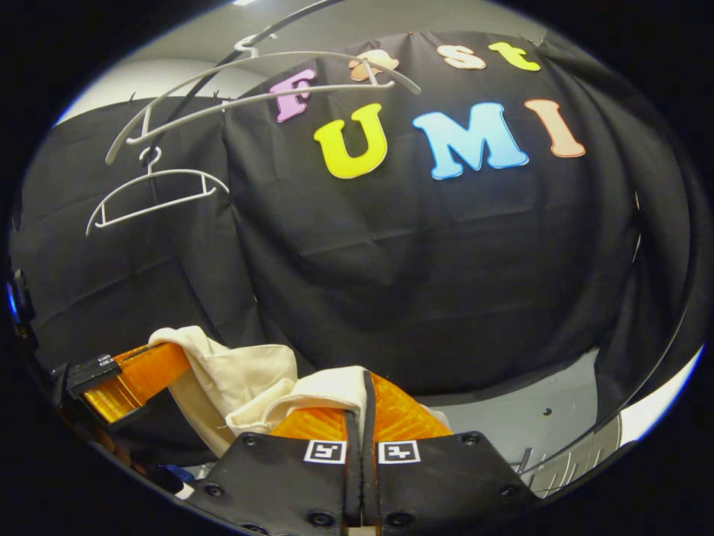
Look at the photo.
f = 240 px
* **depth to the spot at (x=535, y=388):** 0.80 m
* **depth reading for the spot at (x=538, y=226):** 0.65 m
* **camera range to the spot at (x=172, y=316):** 0.86 m
